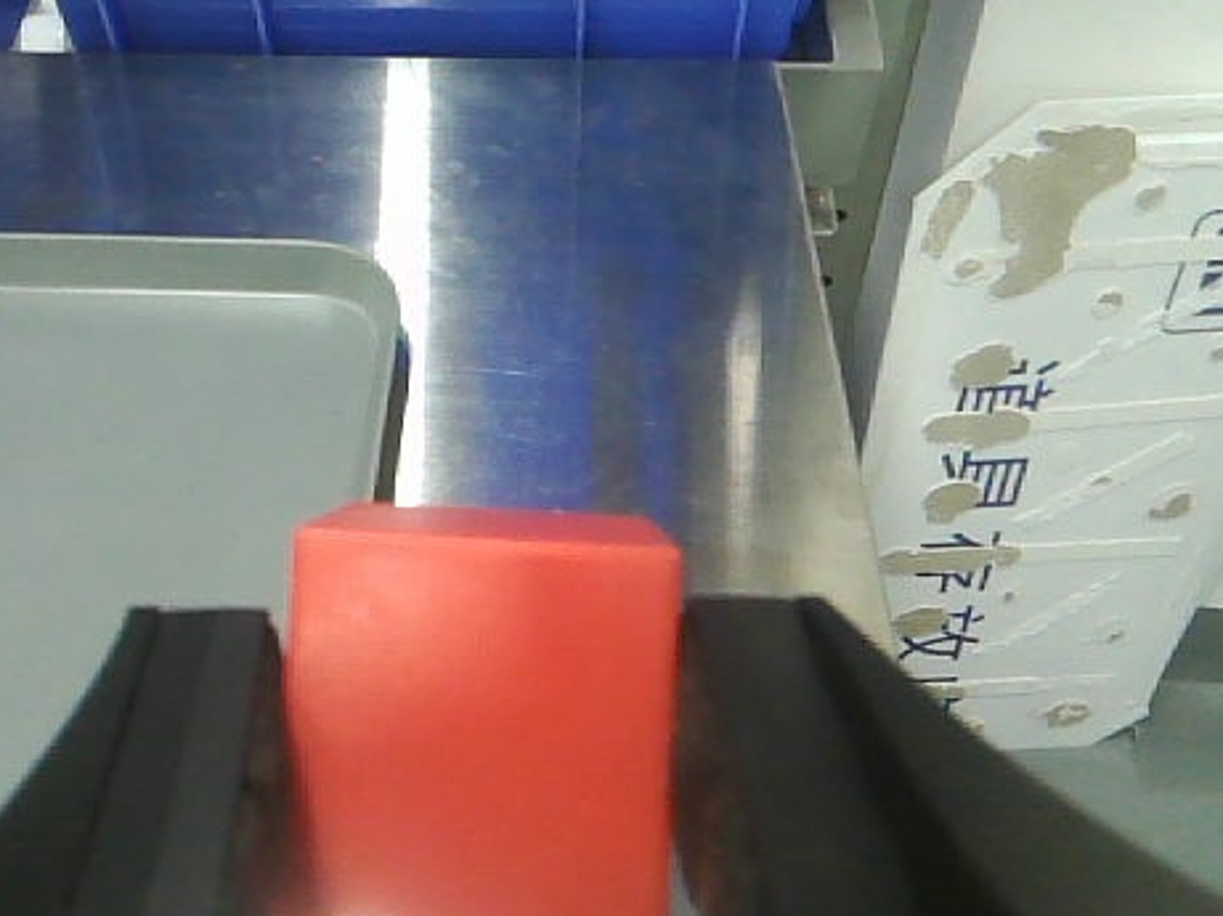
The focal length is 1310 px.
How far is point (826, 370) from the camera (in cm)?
41.3
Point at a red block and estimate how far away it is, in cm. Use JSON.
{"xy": [478, 651], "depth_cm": 10.4}
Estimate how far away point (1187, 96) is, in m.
0.799
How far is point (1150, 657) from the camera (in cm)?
112.9
